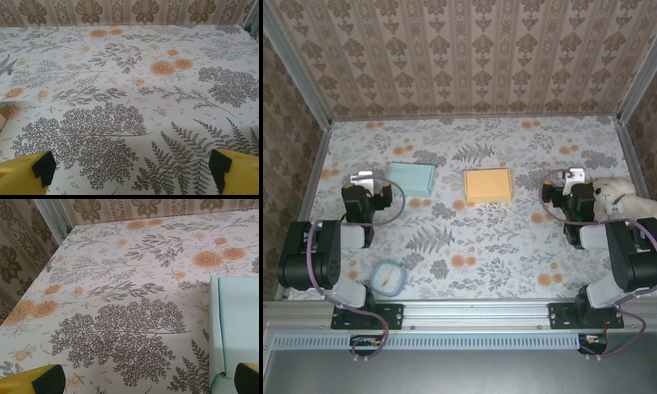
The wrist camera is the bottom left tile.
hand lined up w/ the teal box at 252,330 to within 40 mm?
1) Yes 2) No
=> 2)
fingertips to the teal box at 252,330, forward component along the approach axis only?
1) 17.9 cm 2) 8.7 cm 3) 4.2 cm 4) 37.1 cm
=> 3)
